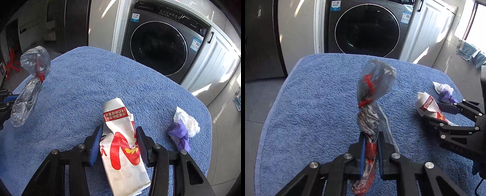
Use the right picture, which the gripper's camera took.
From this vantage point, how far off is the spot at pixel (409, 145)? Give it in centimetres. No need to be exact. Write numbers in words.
Seventeen centimetres
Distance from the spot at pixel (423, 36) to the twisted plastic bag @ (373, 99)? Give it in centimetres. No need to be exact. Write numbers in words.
Ninety-eight centimetres
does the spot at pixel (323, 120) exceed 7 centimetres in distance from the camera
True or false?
True
